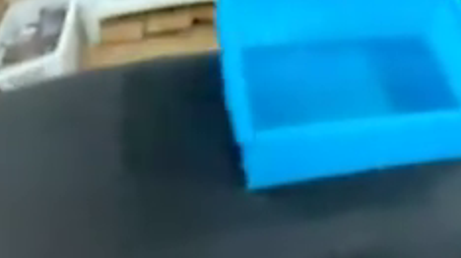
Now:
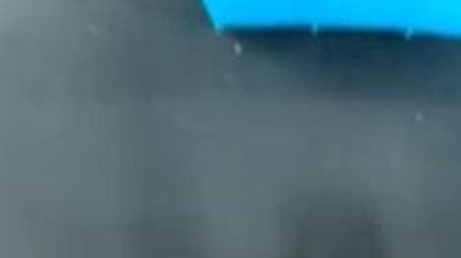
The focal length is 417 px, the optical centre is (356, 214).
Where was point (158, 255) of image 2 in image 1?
out of view
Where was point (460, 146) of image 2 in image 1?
[382, 222]
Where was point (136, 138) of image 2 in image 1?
[234, 253]
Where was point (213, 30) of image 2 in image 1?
[250, 191]
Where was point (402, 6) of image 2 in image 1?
[342, 165]
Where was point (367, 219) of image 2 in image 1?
out of view
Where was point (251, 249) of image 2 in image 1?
out of view
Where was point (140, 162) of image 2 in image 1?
out of view
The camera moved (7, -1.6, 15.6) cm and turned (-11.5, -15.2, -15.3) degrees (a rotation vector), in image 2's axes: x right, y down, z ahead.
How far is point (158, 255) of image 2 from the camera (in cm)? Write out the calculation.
In image 1: out of view, so can't triangulate
Estimated depth ≈ 12.1 cm
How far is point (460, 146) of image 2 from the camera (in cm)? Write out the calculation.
In image 1: (382, 222)
Lens distortion: small
Corrected for the turn = (382, 222) rotated by (11.5, 15.2, 15.3) degrees = (506, 159)
Shift in x = 506 - 460 = 46 px
Pixels from centre = 506 - 356 = 150 px
Depth = (focal length × move right - pixels from centre × move ahead) / shift = (417 × 7 - 150 × 15.6) / 46 = (2919 - 2340) / 46 = 579 / 46 = 12.6 cm
